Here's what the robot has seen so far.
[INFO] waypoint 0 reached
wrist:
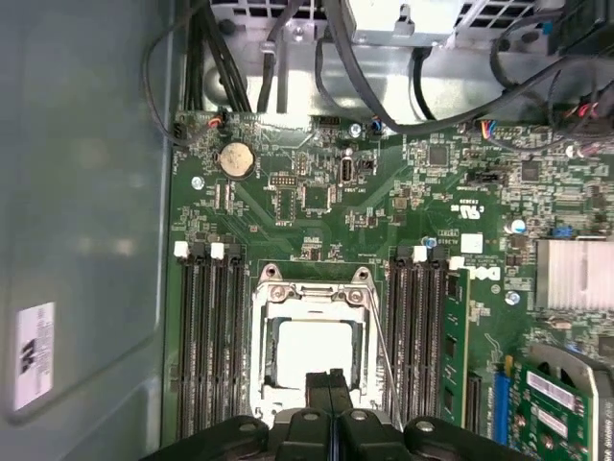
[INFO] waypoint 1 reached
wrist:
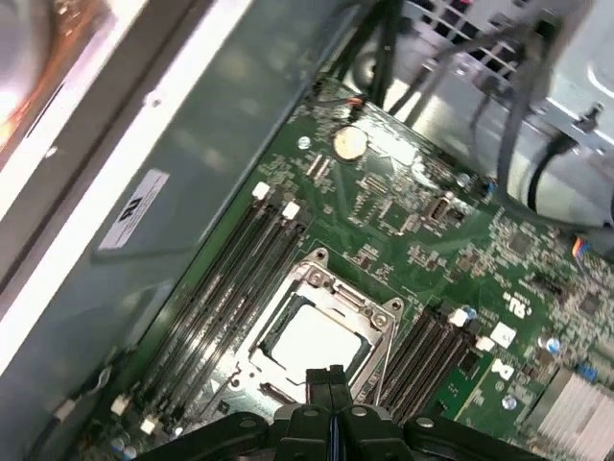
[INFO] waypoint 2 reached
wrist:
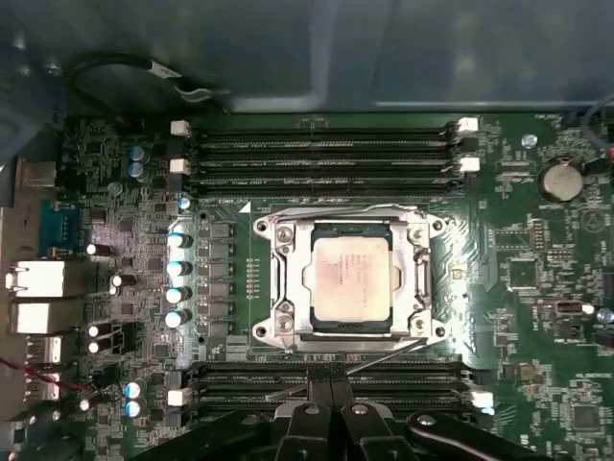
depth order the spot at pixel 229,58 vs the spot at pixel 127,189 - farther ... The spot at pixel 127,189
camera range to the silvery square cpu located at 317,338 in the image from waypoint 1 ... 225 mm
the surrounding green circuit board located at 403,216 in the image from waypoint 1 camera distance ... 235 mm
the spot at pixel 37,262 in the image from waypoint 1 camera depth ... 83 mm
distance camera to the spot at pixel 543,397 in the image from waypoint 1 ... 232 mm
